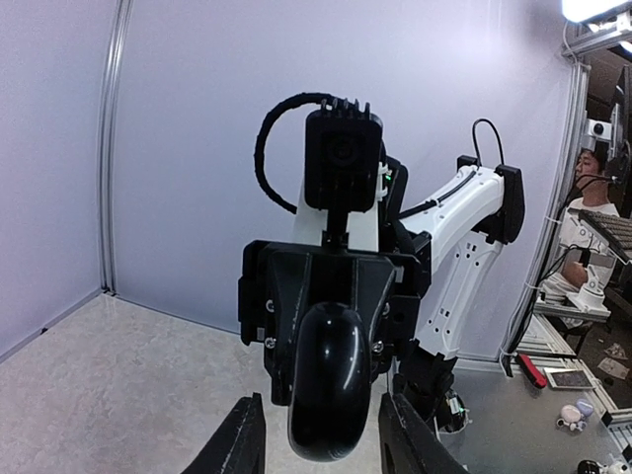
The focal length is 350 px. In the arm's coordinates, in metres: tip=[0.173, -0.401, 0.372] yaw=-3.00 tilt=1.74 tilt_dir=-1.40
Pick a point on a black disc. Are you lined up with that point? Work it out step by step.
Black disc: at (330, 379)
Going straight down, the gripper lands at: (321, 410)
Gap right in the picture ≈ -0.001 m
Gap up in the picture ≈ -0.007 m (measured parallel to the ground, though from here the point appears above the landing spot)
Picture right, in the arm's axes = (cos(yaw), sin(yaw)) = (cos(-3.00), sin(-3.00)) = (-0.990, -0.141)
Picture up, in the arm's axes = (-sin(yaw), cos(yaw)) = (0.141, -0.990)
Move = gap right × picture right + gap up × picture up = -0.001 × (-0.990, -0.141) + (-0.007) × (0.141, -0.990) = (0.000, 0.007) m
New position = tip + move = (0.173, -0.401) + (0.000, 0.007) = (0.173, -0.394) m
Distance to move = √(0.000² + 0.007²) = 0.007 m
Lined up (within 0.02 m)? 0.007 < 0.02, so yes
